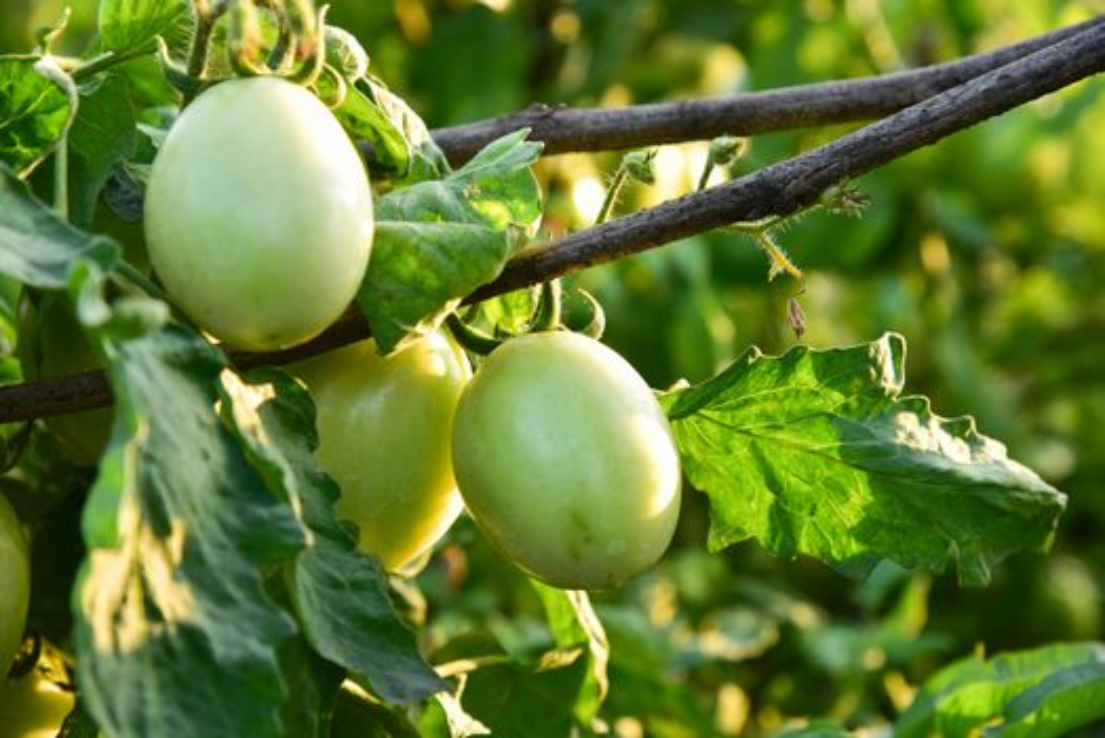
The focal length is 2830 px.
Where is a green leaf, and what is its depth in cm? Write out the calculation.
Pixel: (855, 467)
Edge pixels: (669, 412), (1053, 526)
Size in pixels = sqrt((1053 - 669)**2 + (526 - 412)**2) = 401 px
True size ~ 9.6 cm
Depth = focal length * true size / size in pixels = 2830 * 9.6 / 401 = 67.8 cm
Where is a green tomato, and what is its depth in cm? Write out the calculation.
Pixel: (260, 214)
Edge pixels: (245, 79), (270, 348)
Size in pixels = sqrt((270 - 245)**2 + (348 - 79)**2) = 270 px
True size ~ 5.7 cm
Depth = focal length * true size / size in pixels = 2830 * 5.7 / 270 = 59.7 cm
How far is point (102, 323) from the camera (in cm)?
55.0
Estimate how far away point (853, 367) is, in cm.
67.3
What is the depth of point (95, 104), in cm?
66.9
